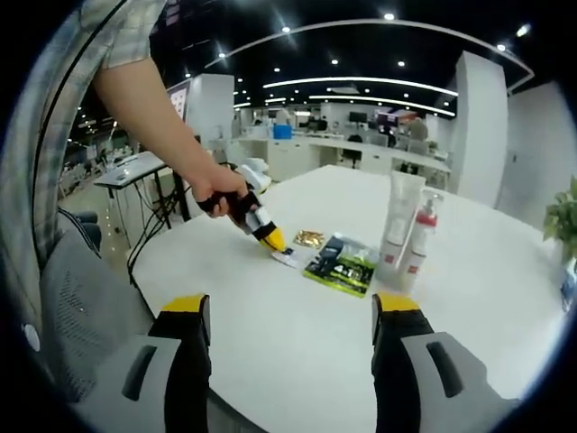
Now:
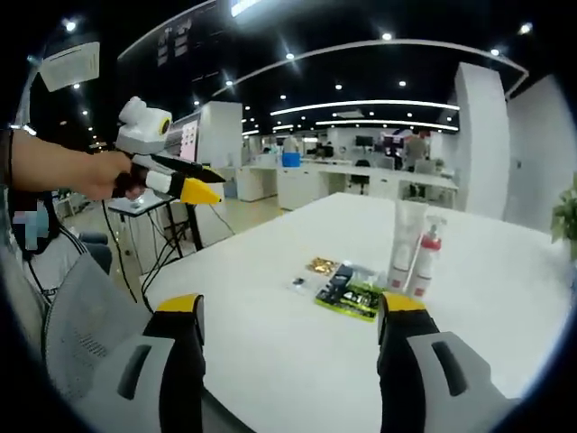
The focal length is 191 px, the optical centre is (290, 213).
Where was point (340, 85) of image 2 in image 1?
[336, 60]
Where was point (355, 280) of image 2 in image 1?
[346, 253]
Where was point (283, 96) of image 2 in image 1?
[277, 69]
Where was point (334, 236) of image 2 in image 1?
[325, 208]
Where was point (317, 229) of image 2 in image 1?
[308, 200]
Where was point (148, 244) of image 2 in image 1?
[137, 219]
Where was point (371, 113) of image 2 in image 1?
[367, 90]
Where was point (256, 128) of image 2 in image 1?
[248, 100]
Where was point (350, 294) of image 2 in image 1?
[340, 267]
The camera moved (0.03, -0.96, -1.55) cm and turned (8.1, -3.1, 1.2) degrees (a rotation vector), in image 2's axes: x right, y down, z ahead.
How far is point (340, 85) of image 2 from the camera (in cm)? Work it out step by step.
Match in image 1: (336, 60)
Lens distortion: too large to triangulate
Estimated depth ≈ 372.4 cm
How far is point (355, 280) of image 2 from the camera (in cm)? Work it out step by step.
Match in image 1: (346, 253)
Lens distortion: too large to triangulate
Estimated depth ≈ 37.9 cm
